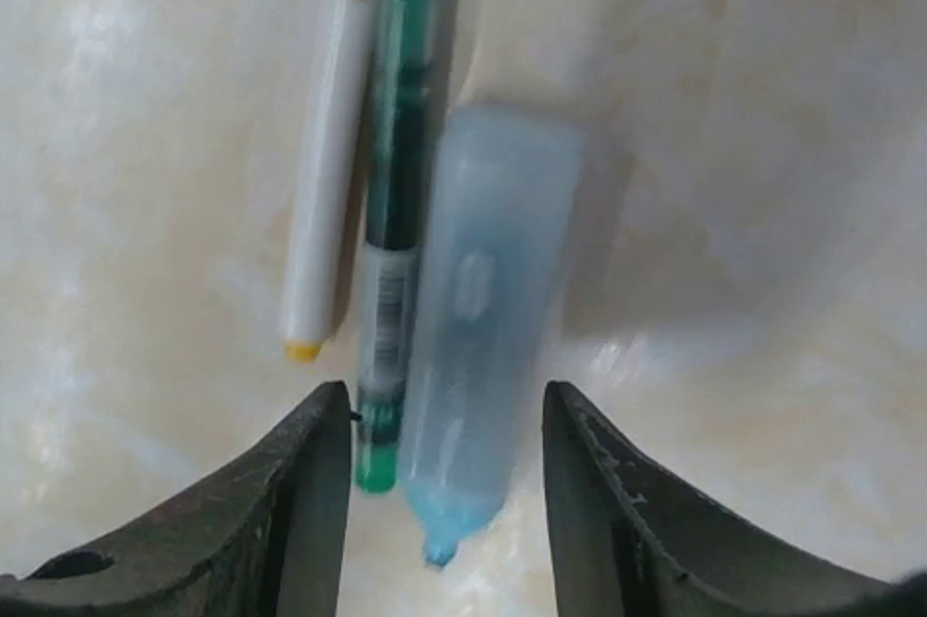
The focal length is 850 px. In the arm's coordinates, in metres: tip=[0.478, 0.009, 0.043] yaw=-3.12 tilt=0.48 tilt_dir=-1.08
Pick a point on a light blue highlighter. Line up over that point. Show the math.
Light blue highlighter: at (483, 318)
Going straight down, the gripper lands at: (463, 365)
Error right in the image: about 0.004 m
Error up in the image: about 0.010 m
Image right, in the arm's axes = (cos(yaw), sin(yaw)) = (cos(-3.12), sin(-3.12)) = (-1.000, -0.022)
Image up, in the arm's axes = (-sin(yaw), cos(yaw)) = (0.022, -1.000)
Move = error right * image right + error up * image up = 0.004 * (-1.000, -0.022) + 0.010 * (0.022, -1.000) = (-0.004, -0.010) m
Target = tip + move = (0.478, 0.009) + (-0.004, -0.010) = (0.474, -0.001) m
Distance to move = sqrt((-0.004)^2 + (-0.010)^2) = 0.011 m
Lined up already (within 0.02 m)? 0.011 < 0.02, so yes
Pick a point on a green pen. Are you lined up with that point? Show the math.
Green pen: at (394, 198)
Going straight down, the gripper lands at: (463, 365)
Error right in the image: about -0.012 m
Error up in the image: about 0.031 m
Image right, in the arm's axes = (cos(yaw), sin(yaw)) = (cos(-3.12), sin(-3.12)) = (-1.000, -0.022)
Image up, in the arm's axes = (-sin(yaw), cos(yaw)) = (0.022, -1.000)
Move = error right * image right + error up * image up = -0.012 * (-1.000, -0.022) + 0.031 * (0.022, -1.000) = (0.013, -0.031) m
Target = tip + move = (0.478, 0.009) + (0.013, -0.031) = (0.491, -0.022) m
Distance to move = sqrt(0.013^2 + (-0.031)^2) = 0.034 m
Lined up (within 0.02 m)? 0.034 >= 0.02, so no
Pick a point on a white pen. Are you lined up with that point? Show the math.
White pen: at (330, 140)
Going straight down, the gripper lands at: (463, 365)
Error right in the image: about -0.025 m
Error up in the image: about 0.040 m
Image right, in the arm's axes = (cos(yaw), sin(yaw)) = (cos(-3.12), sin(-3.12)) = (-1.000, -0.022)
Image up, in the arm's axes = (-sin(yaw), cos(yaw)) = (0.022, -1.000)
Move = error right * image right + error up * image up = -0.025 * (-1.000, -0.022) + 0.040 * (0.022, -1.000) = (0.026, -0.039) m
Target = tip + move = (0.478, 0.009) + (0.026, -0.039) = (0.504, -0.030) m
Distance to move = sqrt(0.026^2 + (-0.039)^2) = 0.047 m
Lined up (within 0.02 m)? 0.047 >= 0.02, so no
